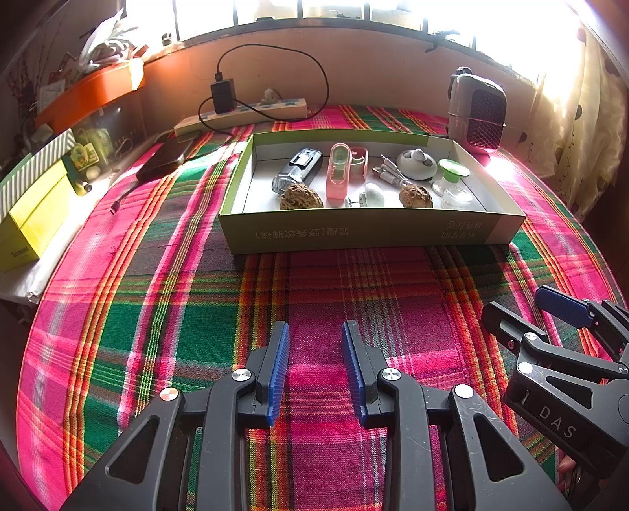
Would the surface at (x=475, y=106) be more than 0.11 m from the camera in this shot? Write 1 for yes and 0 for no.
1
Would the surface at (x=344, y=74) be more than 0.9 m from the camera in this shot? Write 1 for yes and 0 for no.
0
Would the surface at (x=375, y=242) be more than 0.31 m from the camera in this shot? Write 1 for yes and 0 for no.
0
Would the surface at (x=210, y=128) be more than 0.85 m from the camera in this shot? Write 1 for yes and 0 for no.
0
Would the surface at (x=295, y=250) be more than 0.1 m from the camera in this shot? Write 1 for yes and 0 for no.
1
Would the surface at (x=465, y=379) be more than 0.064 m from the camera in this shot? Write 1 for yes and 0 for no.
1
